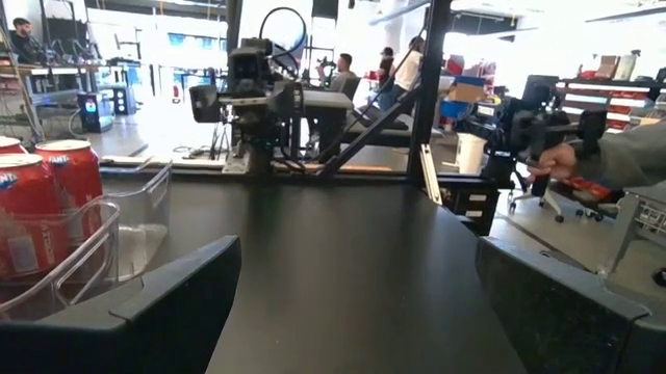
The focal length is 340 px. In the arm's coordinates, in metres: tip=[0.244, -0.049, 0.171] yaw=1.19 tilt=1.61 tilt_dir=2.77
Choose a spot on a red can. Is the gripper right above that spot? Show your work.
Red can: pixel (33, 234)
Going straight down, the gripper lands: below the image
Error right in the image ≈ -0.295 m
Error up in the image ≈ 0.190 m
Image right, in the arm's axes = (cos(yaw), sin(yaw)) = (cos(1.19), sin(1.19)) = (0.372, 0.928)
Image up, in the arm's axes = (-sin(yaw), cos(yaw)) = (-0.928, 0.372)
Move = error right * image right + error up * image up = -0.295 * (0.372, 0.928) + 0.190 * (-0.928, 0.372) = (-0.286, -0.203) m
New position = tip + move = (0.244, -0.049) + (-0.286, -0.203) = (-0.042, -0.252) m
Distance to move = sqrt((-0.286)^2 + (-0.203)^2) = 0.351 m
Lined up (within 0.02 m)? 0.351 >= 0.02, so no
